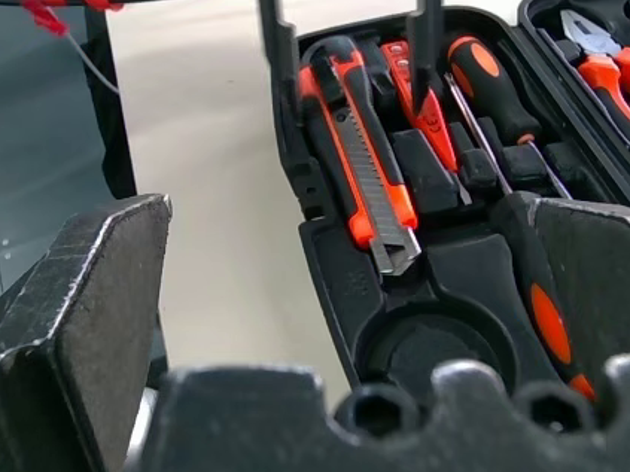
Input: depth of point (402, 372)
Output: 21.7 centimetres.
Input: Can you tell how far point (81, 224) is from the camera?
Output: 7.8 centimetres.
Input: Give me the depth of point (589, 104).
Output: 27.6 centimetres.
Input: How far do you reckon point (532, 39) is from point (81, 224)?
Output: 29.9 centimetres.
